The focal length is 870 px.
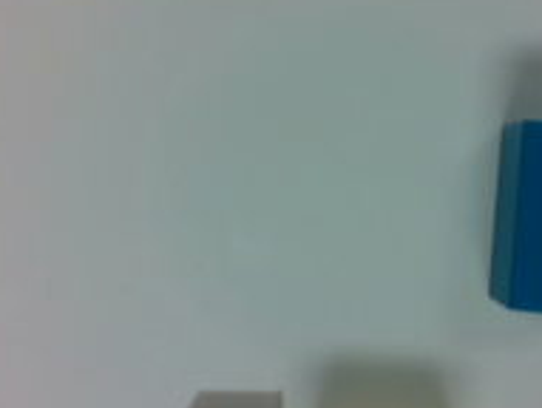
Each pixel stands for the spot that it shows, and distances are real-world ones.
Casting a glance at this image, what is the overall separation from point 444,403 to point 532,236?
0.07m

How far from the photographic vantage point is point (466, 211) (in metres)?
0.30

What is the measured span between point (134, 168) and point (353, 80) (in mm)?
81

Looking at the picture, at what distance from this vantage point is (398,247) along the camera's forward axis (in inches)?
11.74

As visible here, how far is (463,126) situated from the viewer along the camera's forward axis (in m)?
0.29

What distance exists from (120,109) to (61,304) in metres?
0.07

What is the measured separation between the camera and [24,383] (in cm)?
30.9

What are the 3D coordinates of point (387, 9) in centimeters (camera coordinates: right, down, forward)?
(3.9, -6.6, 29.3)

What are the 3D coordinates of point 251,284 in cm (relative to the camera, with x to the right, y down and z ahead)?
(-0.7, 2.8, 30.2)

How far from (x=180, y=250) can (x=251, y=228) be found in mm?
26

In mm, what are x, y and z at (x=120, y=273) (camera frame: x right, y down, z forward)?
(-52, 24, 305)

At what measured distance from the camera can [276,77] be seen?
29.7 cm

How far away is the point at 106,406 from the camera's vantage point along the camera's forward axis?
30.8cm

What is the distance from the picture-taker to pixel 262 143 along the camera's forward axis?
29.9 centimetres

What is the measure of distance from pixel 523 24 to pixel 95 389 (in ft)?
0.63

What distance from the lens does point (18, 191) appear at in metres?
0.30

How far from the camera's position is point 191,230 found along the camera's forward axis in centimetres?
30.2

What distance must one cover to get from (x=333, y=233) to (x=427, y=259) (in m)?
0.03
